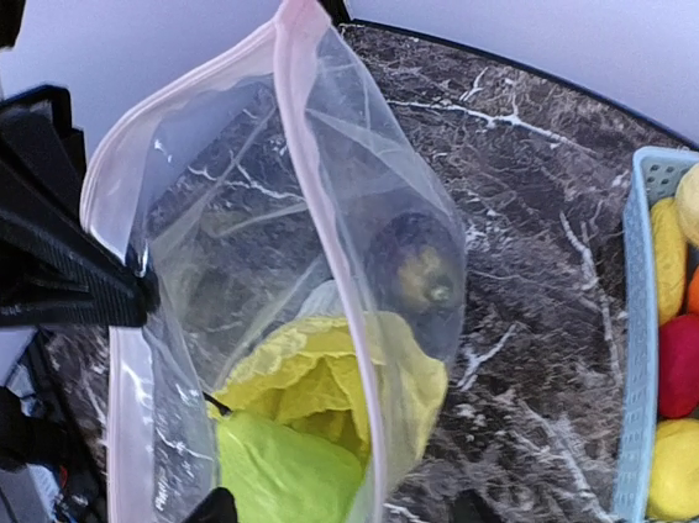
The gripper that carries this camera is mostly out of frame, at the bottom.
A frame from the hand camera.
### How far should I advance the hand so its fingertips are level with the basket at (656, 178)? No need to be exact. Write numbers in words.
two hundred thirty-seven millimetres

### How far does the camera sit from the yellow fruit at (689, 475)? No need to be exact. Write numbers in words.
one hundred eighty-nine millimetres

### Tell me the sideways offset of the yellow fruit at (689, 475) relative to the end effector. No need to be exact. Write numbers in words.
two hundred eighteen millimetres right

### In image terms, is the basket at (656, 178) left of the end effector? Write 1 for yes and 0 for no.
0

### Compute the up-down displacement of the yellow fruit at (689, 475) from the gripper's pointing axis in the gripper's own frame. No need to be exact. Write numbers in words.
ninety-six millimetres down

